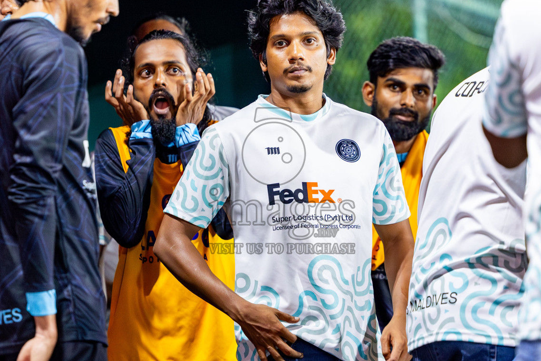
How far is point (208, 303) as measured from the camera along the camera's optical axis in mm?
7010

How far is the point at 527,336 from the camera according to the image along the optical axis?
3.62 metres

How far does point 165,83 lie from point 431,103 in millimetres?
2611

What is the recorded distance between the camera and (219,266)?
23.8 feet

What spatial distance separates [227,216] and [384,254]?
933 millimetres

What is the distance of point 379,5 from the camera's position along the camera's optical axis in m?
24.0

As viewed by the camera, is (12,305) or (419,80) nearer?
(12,305)

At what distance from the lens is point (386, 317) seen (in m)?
8.44

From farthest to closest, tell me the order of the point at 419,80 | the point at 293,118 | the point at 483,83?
the point at 419,80, the point at 293,118, the point at 483,83

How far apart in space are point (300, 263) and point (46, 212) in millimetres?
1774

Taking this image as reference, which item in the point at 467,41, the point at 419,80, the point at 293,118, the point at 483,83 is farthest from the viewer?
the point at 467,41

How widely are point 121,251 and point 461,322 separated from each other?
2782mm

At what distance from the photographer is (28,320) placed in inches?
166

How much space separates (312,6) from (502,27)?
2.87 meters

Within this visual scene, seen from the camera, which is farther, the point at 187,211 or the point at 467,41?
the point at 467,41

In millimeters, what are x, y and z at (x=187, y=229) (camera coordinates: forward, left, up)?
(5967, 321, -190)

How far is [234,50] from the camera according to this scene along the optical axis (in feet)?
35.0

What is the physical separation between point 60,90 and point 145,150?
9.91 ft

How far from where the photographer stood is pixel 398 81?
32.8 ft

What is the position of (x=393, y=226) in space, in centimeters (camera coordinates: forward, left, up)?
(631, -50, -19)

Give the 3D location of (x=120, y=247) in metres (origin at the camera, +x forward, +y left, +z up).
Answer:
(7.45, 0.72, -0.32)

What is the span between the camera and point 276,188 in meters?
5.93

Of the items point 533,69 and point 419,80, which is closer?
point 533,69
